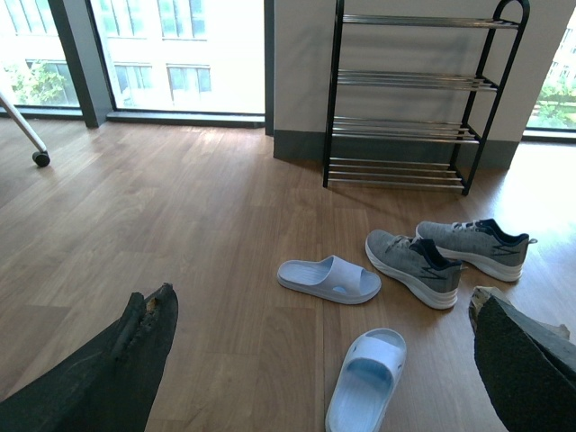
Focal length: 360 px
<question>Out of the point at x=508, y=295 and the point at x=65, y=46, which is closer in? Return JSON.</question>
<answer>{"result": "point at x=508, y=295"}</answer>
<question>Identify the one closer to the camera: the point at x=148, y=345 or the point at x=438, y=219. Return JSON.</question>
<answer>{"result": "point at x=148, y=345"}</answer>
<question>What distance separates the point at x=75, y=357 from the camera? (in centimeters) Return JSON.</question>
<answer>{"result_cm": 7.1}</answer>
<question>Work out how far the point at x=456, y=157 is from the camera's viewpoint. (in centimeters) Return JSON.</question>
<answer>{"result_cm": 131.6}</answer>
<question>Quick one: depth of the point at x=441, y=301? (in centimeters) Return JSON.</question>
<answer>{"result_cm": 75.9}</answer>
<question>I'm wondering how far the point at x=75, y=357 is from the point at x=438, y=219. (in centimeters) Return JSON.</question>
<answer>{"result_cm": 111.3}</answer>
